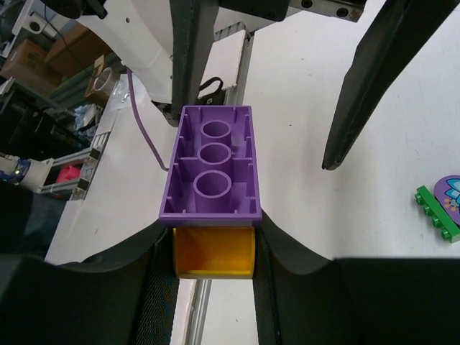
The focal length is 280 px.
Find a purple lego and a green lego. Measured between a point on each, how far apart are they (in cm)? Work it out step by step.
Purple lego: pixel (211, 190), depth ≈ 10.8 cm
Green lego: pixel (441, 221), depth ≈ 30.7 cm
Offset across the image ≈ 24.4 cm
Depth offset = 30.7 − 10.8 = 19.9 cm
Distance = √(offset across the image² + depth offset²) = √(24.4² + 19.9²) = 31.5 cm
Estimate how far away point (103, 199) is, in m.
0.788
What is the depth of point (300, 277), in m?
0.043
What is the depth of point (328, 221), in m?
0.408
